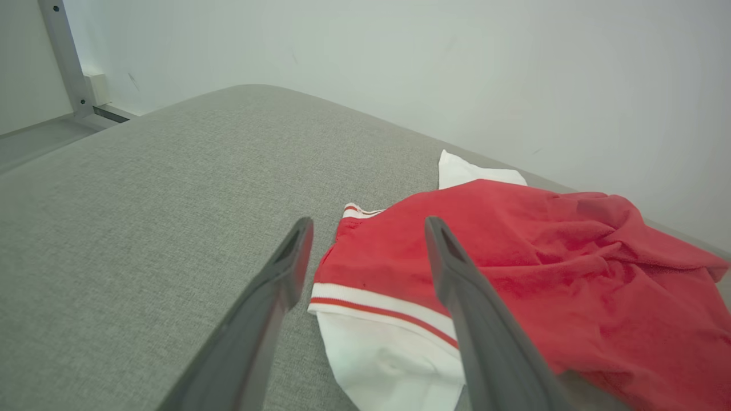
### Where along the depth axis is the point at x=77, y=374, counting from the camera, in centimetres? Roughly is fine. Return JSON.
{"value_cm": 13}

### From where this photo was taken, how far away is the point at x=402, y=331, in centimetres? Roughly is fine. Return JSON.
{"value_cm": 17}

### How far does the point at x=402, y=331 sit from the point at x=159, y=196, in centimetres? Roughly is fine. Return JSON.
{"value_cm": 21}

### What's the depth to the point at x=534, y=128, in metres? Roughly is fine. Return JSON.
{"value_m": 0.59}

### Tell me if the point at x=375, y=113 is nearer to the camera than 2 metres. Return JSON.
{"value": true}

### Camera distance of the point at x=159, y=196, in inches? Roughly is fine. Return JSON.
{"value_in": 9}

